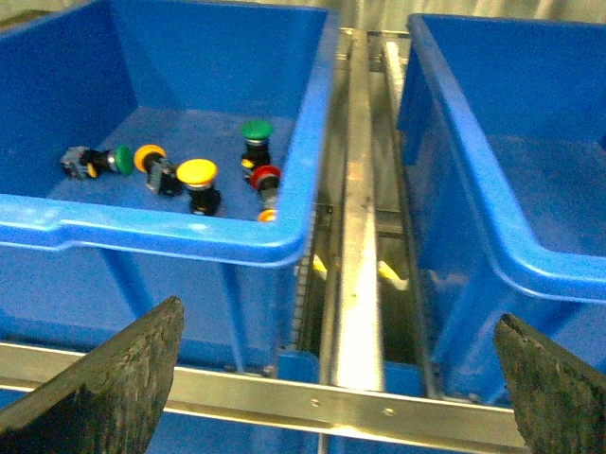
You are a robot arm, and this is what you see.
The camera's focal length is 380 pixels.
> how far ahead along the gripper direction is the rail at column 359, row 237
25.3 centimeters more.
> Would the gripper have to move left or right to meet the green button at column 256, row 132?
Left!
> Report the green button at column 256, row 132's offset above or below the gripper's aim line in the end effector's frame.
Go 6.3 centimeters down.
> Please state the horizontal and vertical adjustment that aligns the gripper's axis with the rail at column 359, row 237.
The gripper should go 4.9 centimeters right and 12.7 centimeters down.
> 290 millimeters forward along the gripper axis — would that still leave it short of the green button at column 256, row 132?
yes
